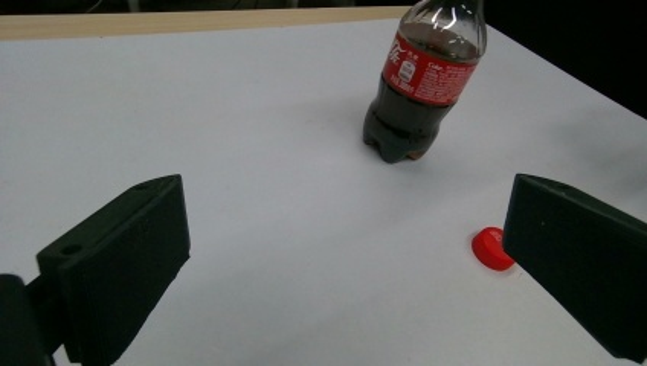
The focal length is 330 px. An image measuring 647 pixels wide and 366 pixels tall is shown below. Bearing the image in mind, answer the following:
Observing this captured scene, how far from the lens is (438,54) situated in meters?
0.22

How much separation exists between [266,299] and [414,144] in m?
0.17

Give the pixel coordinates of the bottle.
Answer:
[421, 84]

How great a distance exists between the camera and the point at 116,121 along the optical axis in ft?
0.79

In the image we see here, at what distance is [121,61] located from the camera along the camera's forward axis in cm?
28.7

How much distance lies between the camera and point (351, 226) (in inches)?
8.96

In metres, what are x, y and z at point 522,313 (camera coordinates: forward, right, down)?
(0.211, 0.128, 0.084)

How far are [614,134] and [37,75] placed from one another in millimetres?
590

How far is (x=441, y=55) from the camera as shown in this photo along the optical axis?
218mm

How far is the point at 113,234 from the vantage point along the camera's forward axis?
6.3 centimetres

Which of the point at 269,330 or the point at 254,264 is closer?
the point at 269,330

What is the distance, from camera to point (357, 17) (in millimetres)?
467

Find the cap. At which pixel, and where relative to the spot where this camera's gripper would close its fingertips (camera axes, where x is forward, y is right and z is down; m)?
(492, 249), offset (0.115, 0.106, 0.043)

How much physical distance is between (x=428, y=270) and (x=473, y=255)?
0.135ft

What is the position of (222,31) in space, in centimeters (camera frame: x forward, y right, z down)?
(35.7, -11.0, -16.5)

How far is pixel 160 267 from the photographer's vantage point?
0.08m

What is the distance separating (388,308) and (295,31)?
0.33m

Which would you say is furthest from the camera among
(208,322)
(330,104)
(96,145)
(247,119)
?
(330,104)

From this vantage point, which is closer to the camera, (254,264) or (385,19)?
(254,264)
